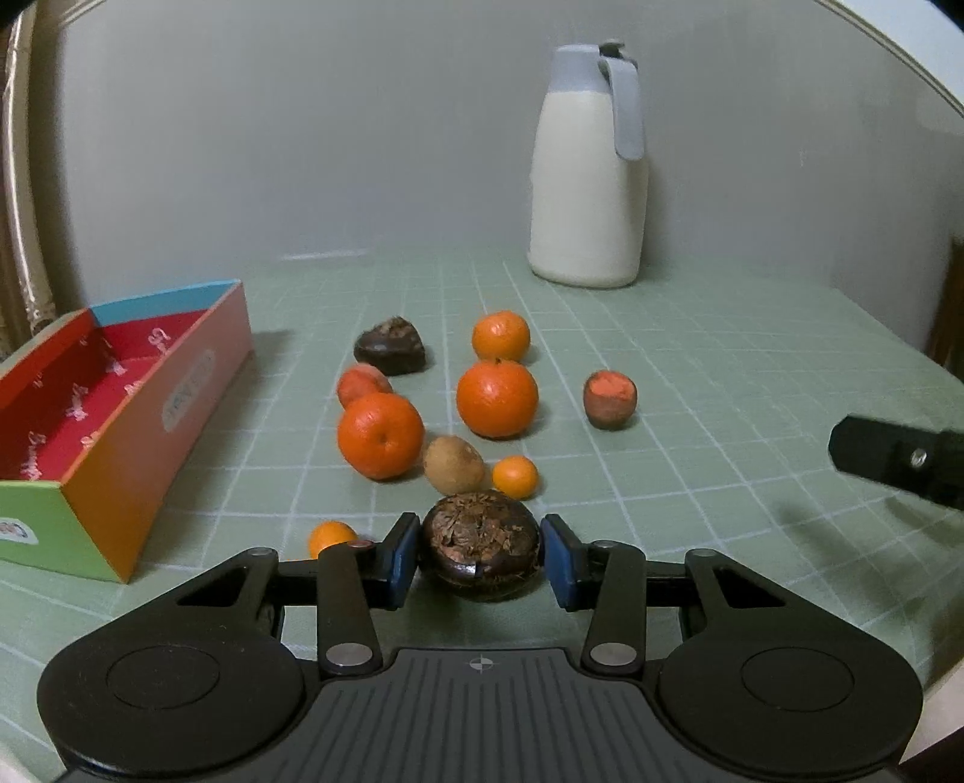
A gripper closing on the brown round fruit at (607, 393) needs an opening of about 0.028 m.
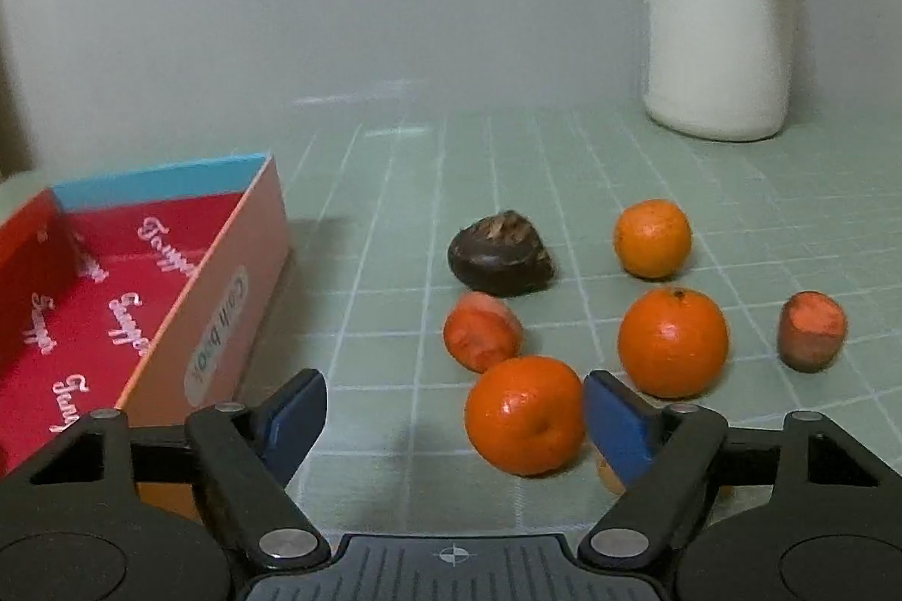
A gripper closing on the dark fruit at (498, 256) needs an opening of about 0.041 m.
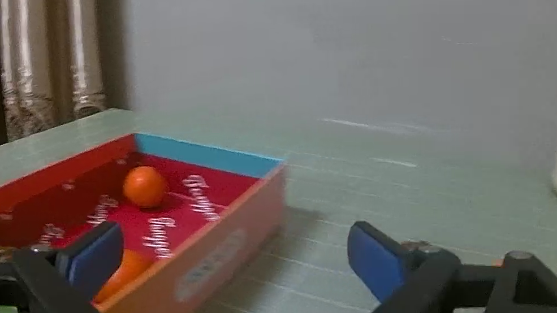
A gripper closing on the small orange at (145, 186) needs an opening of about 0.039 m.
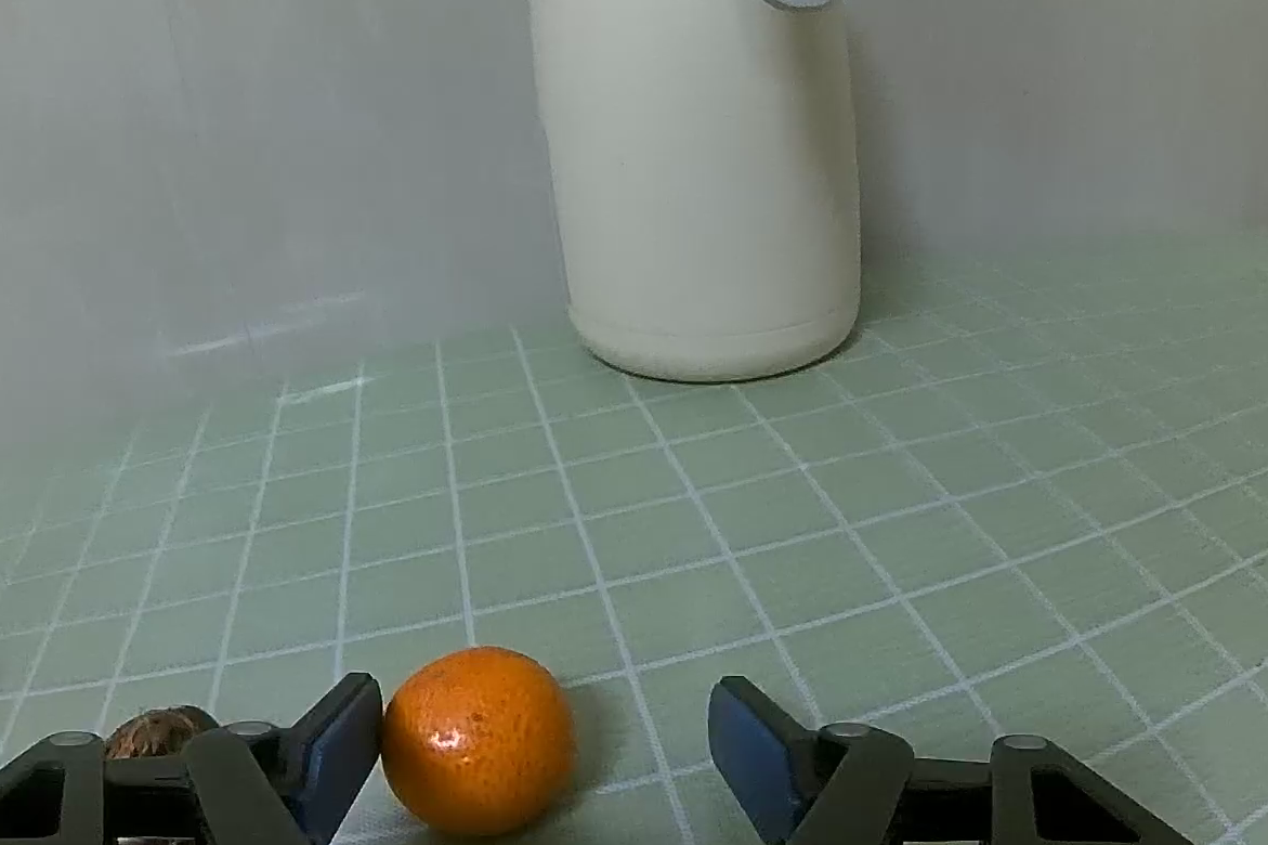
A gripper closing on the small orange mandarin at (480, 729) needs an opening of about 0.036 m.
